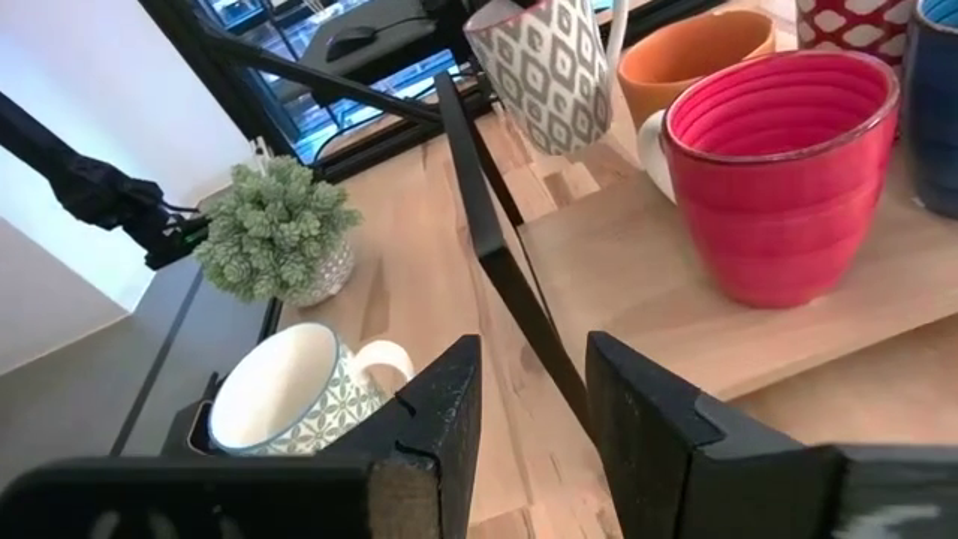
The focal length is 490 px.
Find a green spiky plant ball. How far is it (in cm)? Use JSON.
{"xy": [285, 217], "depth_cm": 42.9}
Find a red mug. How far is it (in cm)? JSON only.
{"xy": [764, 117], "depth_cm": 24.5}
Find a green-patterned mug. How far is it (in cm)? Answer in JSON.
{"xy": [297, 394], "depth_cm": 31.0}
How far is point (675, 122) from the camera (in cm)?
23.0
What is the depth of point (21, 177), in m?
2.352
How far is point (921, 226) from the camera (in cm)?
25.6
